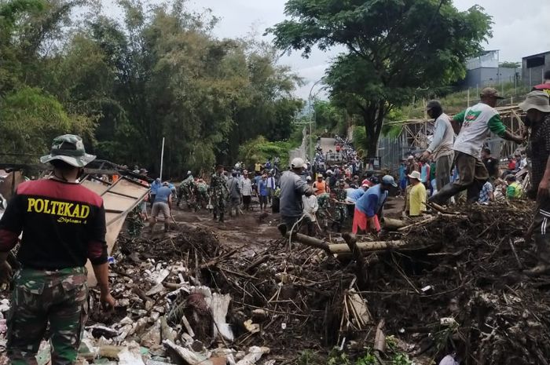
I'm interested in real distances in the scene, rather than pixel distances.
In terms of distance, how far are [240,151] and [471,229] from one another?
31512 mm

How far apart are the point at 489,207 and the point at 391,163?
2405 centimetres

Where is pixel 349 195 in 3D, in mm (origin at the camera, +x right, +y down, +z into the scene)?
(1780, 301, 12852)

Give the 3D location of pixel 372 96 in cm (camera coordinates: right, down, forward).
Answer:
(450, -394, 2469)

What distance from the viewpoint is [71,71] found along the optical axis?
23.2m

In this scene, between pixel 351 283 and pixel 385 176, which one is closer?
pixel 351 283

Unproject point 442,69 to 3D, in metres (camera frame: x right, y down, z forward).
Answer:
(7.81, -5.27, 24.97)

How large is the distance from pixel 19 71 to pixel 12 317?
17.5 metres

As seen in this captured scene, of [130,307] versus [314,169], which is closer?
[130,307]

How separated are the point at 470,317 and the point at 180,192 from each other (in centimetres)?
1680

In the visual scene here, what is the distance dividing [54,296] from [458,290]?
11.4 feet

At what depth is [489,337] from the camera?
406 cm

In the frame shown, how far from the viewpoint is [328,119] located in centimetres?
5872

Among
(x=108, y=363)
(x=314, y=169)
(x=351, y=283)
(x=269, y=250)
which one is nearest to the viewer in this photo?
(x=108, y=363)

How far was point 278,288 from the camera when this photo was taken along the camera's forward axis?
6.37 meters

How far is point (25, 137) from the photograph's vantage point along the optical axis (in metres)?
17.0

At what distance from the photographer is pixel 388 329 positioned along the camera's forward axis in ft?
16.8

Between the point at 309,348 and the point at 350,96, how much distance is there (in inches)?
895

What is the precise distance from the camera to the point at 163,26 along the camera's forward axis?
2808 centimetres

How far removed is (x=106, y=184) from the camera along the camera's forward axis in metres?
8.35

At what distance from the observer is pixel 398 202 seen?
19.2 metres

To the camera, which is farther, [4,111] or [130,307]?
[4,111]

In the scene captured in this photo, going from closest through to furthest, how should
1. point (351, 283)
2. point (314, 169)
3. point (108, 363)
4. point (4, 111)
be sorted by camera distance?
point (108, 363) → point (351, 283) → point (4, 111) → point (314, 169)
